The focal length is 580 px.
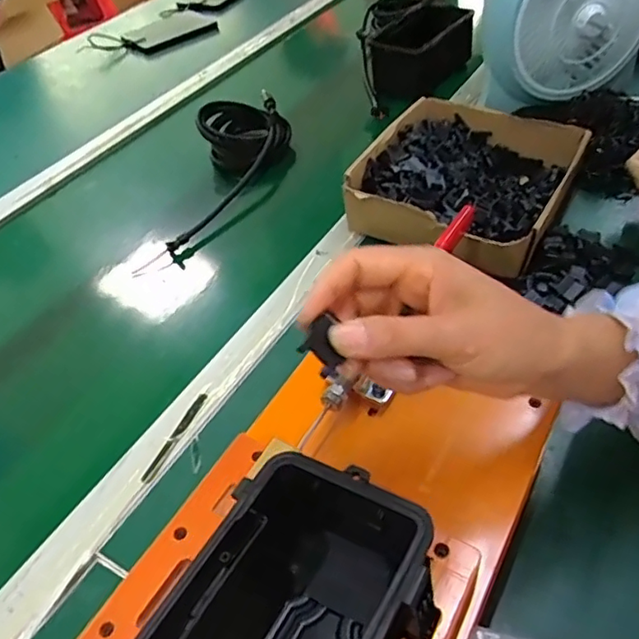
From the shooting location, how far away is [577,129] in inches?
25.29

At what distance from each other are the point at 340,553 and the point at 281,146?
1.877 ft

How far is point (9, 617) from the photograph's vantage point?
41.2 cm

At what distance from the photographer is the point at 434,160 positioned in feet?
2.114

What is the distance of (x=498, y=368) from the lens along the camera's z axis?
282mm

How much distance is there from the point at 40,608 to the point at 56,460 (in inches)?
42.83

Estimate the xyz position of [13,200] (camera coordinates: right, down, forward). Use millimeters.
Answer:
(-400, -156, 776)

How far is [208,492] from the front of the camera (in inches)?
13.69

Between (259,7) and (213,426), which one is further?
(259,7)

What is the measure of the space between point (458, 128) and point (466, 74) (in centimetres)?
25.1

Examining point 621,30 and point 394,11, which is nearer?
point 621,30

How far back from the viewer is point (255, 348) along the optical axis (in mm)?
553

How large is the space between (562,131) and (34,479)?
132.0cm

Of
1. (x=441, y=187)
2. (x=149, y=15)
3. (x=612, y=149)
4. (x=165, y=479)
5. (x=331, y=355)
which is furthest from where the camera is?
(x=149, y=15)

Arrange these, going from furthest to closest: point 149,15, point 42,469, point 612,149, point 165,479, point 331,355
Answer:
1. point 42,469
2. point 149,15
3. point 612,149
4. point 165,479
5. point 331,355

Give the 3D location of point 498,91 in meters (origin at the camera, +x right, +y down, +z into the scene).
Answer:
(0.247, -0.313, 0.785)

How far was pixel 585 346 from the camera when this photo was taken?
0.299m

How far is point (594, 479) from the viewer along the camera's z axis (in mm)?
426

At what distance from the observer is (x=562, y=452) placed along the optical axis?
434mm

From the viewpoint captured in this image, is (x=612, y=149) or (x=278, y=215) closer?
(x=612, y=149)

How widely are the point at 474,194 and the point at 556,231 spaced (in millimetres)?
92

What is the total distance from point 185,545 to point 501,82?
2.268 feet

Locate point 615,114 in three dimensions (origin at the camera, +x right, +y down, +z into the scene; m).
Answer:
(0.365, -0.252, 0.697)
